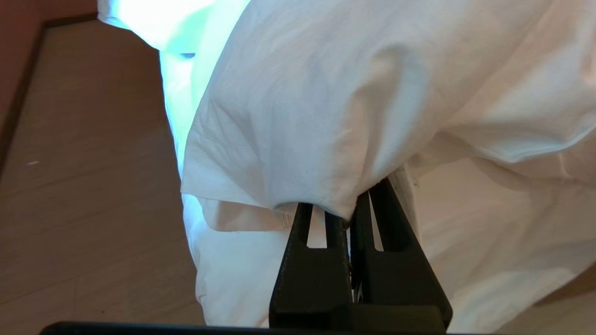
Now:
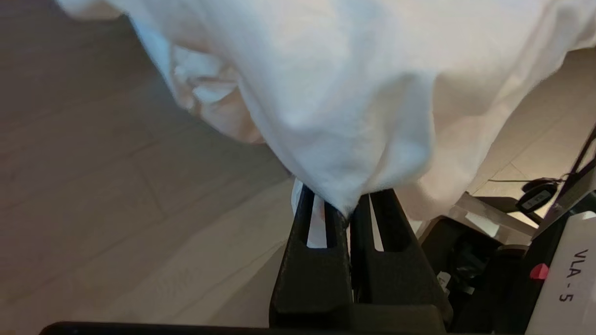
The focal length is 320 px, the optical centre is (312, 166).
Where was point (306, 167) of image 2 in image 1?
moved
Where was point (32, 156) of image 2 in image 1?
[123, 296]
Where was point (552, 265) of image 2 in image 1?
out of view
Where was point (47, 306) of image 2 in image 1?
out of view
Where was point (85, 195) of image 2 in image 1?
out of view
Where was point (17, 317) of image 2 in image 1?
out of view
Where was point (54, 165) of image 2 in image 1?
[137, 307]
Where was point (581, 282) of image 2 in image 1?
out of view
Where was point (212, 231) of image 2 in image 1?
out of view
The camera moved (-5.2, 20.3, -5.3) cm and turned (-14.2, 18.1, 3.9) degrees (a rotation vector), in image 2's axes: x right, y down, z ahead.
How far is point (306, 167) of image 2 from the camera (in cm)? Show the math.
Match in image 1: it moved, so can't triangulate
Depth by eye ≈ 9.8 cm
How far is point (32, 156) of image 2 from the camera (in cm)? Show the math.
Match in image 1: (123, 296)
Lens distortion: small
With the camera's turn undone = (123, 296) rotated by (14.2, -18.1, -3.9) degrees = (-15, 251)
Disparity in y = 251 - 156 = 95 px
Pixels from centre = 251 - 166 = 85 px
Depth = (focal length · move down - pixels from centre · move ahead) / disparity = (320 · 20.3 - 85 · (-5.3)) / 95 = (6496 - (-450.5)) / 95 = 6946.5 / 95 = 73.1 cm
